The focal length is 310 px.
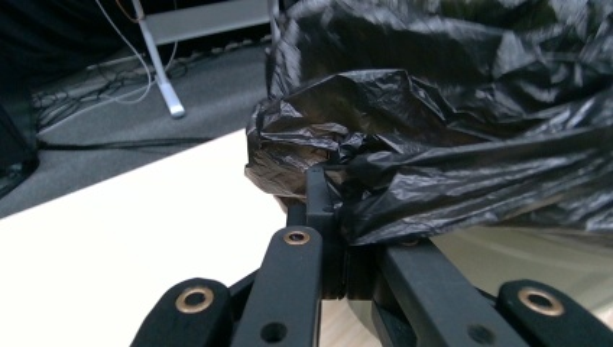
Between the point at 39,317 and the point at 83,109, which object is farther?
the point at 83,109

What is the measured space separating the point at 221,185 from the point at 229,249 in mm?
92

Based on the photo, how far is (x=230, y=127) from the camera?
5.120 ft

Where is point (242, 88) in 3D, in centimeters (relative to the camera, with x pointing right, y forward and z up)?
(-37.8, 185.1, 50.1)

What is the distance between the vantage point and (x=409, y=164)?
76 mm

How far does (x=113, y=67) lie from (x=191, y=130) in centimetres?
86.6

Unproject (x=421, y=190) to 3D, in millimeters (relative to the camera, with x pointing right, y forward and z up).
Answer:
(27, 73, -4)

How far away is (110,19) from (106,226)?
1803mm

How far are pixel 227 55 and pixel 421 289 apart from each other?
2376mm

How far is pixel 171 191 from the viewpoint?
367 mm

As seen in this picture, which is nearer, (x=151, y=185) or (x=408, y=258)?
(x=408, y=258)

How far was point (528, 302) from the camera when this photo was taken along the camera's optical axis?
0.179 ft

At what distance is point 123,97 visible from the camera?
70.43 inches

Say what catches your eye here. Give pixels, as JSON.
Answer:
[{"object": "bag", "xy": [447, 109]}]

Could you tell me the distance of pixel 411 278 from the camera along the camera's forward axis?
61 millimetres

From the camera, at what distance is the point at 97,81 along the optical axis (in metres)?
1.91

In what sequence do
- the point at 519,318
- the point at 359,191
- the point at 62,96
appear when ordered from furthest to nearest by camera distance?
the point at 62,96 → the point at 359,191 → the point at 519,318

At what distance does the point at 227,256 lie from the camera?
0.30 metres
